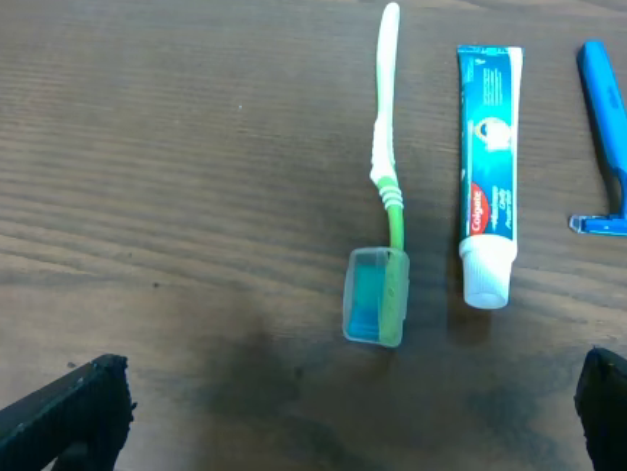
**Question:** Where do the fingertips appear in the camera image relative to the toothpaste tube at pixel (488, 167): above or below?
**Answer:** below

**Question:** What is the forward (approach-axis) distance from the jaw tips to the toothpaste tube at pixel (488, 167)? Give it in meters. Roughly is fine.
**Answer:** 0.11

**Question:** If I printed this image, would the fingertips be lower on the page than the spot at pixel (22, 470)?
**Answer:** no

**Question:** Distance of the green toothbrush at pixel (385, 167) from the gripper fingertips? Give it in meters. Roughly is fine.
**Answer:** 0.13

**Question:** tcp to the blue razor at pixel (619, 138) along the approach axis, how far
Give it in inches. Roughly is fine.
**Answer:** 5

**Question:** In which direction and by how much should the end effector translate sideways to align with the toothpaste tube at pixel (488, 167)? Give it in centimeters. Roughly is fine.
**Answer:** right 6

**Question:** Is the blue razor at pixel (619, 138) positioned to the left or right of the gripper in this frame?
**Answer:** right

